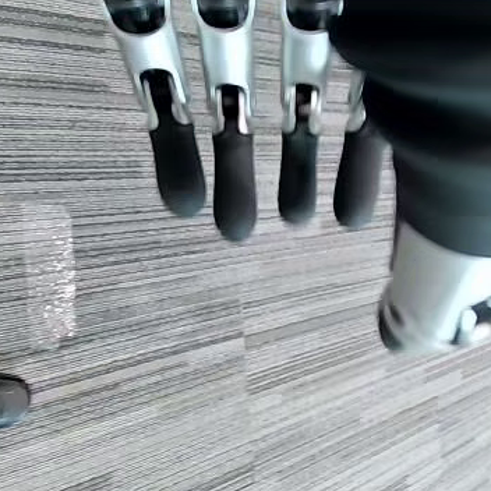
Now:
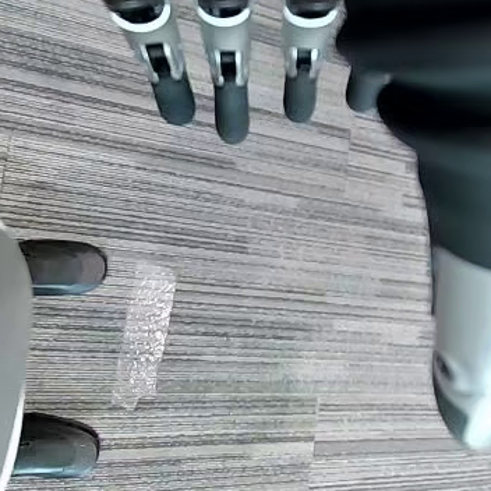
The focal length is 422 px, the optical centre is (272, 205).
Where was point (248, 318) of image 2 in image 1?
[158, 240]
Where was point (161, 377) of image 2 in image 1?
[78, 312]
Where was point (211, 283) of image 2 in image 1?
[110, 213]
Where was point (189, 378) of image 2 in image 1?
[109, 308]
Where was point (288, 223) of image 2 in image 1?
hidden
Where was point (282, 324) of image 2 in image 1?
[192, 239]
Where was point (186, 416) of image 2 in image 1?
[114, 343]
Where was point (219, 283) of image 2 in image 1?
[119, 212]
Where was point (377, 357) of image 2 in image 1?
[287, 251]
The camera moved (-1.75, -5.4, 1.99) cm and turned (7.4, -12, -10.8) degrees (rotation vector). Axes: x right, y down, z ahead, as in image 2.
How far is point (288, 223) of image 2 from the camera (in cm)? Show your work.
Match in image 1: hidden, so can't triangulate
Estimated depth ≈ 64.6 cm
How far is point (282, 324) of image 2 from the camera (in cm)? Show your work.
Match in image 1: (192, 239)
Lens distortion: small
Without the rotation = (192, 239) rotated by (-7.4, 12, 10.8) degrees = (270, 286)
Shift in y = 286 − 324 = -38 px
Pixels from centre = 286 − 205 = 81 px
Depth = (focal length × move down − pixels from centre × move ahead) / shift = (422 × (-5.4) − 81 × 1.99) / (-38) = (-2278.8 − 161.19) / (-38) = -2439.99 / (-38) = 64.2 cm
